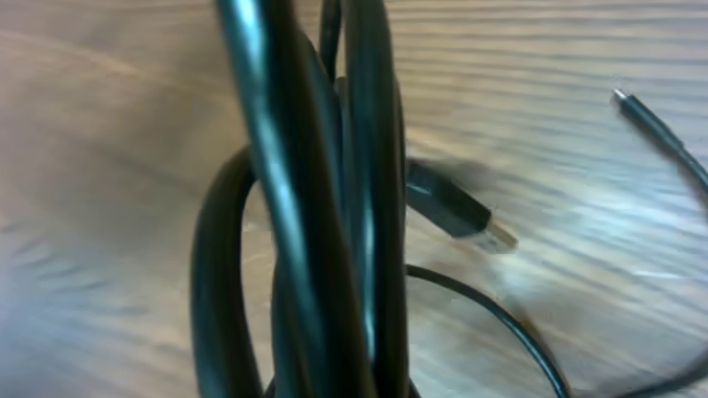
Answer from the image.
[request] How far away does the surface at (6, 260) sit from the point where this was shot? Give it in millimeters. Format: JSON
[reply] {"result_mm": 389}
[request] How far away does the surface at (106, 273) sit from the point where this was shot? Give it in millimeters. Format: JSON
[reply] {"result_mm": 333}
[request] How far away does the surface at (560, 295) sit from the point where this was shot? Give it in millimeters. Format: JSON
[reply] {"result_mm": 204}
